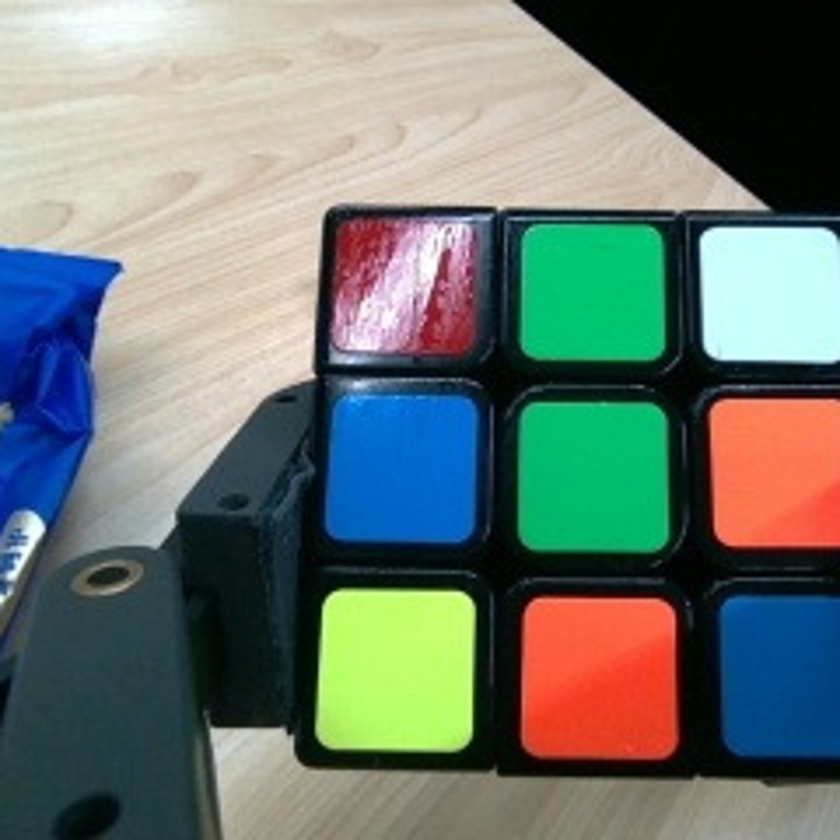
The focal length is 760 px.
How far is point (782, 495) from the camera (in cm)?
8.4
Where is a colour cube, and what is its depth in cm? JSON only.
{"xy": [589, 589], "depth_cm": 8.3}
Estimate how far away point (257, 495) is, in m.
0.07
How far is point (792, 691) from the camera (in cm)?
7.9
